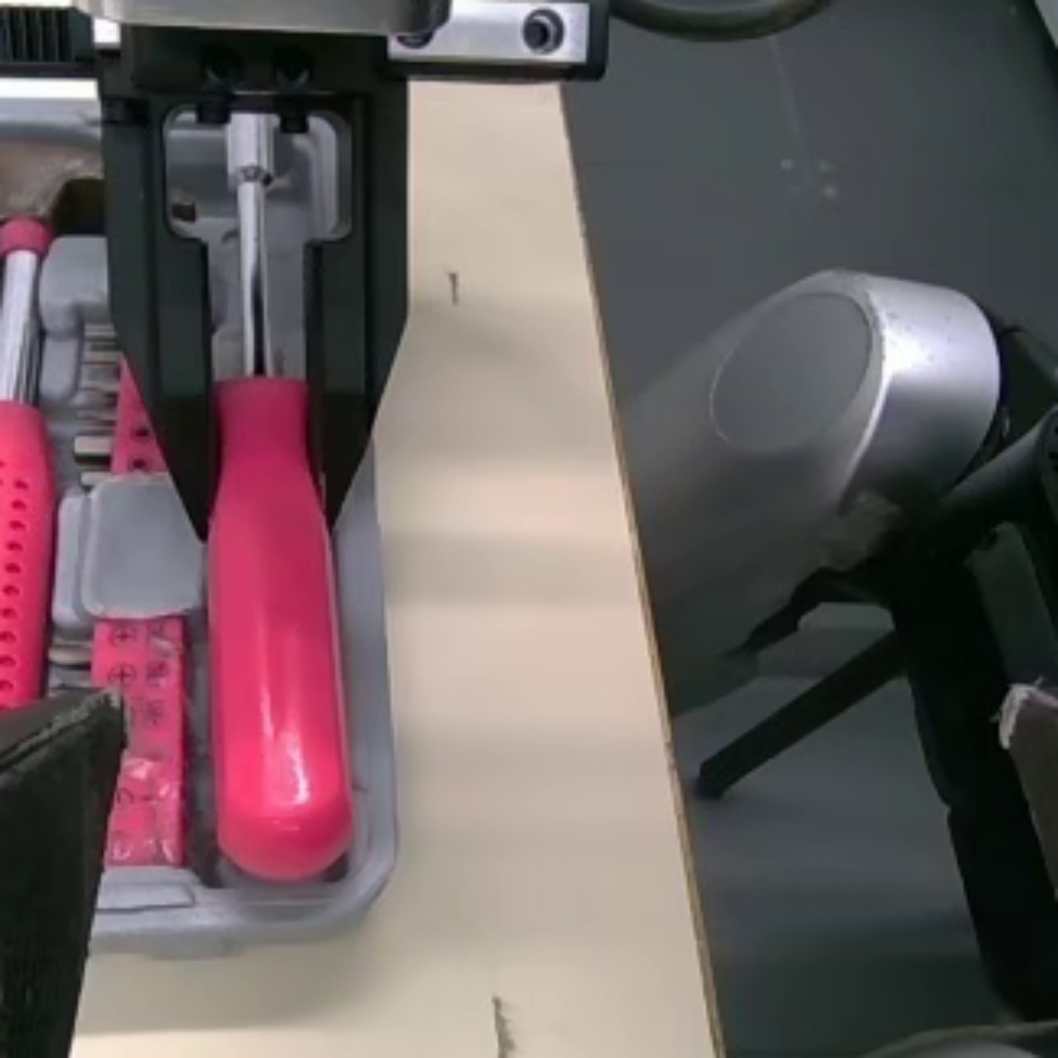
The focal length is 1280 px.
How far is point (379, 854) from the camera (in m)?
0.201
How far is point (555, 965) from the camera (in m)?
0.218
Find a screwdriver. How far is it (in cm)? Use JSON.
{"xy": [278, 708], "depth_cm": 19.6}
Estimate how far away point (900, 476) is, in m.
0.376
